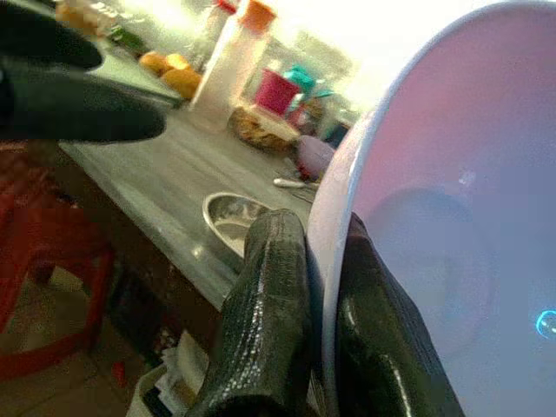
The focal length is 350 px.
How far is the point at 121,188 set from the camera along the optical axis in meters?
0.349

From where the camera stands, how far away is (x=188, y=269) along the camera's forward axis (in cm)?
31.0

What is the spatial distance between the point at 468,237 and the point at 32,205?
76.0 centimetres

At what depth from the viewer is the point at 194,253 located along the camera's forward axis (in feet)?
1.050

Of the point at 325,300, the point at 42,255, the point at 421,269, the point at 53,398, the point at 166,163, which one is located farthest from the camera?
the point at 53,398

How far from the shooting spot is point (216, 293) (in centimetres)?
30.1

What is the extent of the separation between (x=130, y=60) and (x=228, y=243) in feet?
2.185

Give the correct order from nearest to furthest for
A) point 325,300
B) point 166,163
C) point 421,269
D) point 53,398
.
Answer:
point 325,300 → point 421,269 → point 166,163 → point 53,398

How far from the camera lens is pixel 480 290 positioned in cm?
14.5

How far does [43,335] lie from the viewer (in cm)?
88.2

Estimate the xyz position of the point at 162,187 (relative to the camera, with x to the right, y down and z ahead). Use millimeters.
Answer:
(-126, -16, 390)

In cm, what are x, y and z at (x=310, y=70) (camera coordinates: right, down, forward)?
(9.6, -36.6, 98.0)

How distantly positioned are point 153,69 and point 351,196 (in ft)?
2.833

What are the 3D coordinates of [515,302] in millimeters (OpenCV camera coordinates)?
(101, 43, 147)

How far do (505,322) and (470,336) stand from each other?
0.018 m

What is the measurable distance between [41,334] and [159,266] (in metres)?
0.789

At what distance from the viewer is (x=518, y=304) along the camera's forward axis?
5.78 inches

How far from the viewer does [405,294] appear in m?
0.065

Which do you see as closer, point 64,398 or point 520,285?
point 520,285

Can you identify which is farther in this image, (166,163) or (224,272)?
(166,163)

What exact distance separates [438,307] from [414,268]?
2.0 centimetres

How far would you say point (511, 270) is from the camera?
0.147 meters

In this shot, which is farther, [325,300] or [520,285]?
[520,285]
